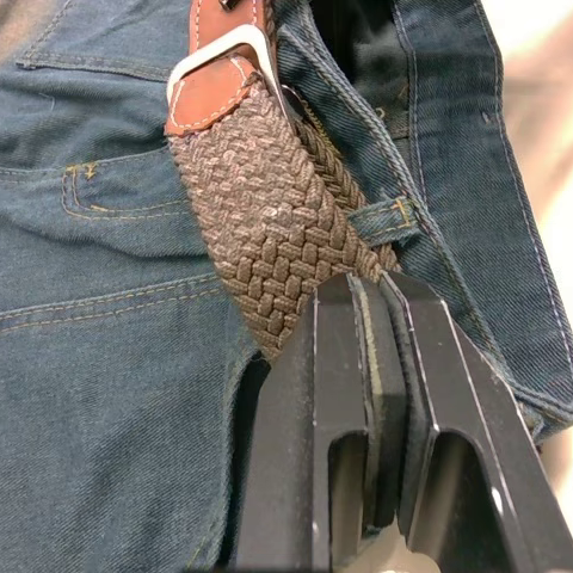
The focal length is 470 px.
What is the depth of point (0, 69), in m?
0.285
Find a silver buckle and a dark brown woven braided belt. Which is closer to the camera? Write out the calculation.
Silver buckle: at (246, 35), depth ≈ 13.2 cm
Dark brown woven braided belt: at (273, 193), depth ≈ 10.6 cm
Compare the depths: 10.6 < 13.2
Closer to the camera: dark brown woven braided belt
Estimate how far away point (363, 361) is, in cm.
6.6
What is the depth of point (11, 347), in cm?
19.5
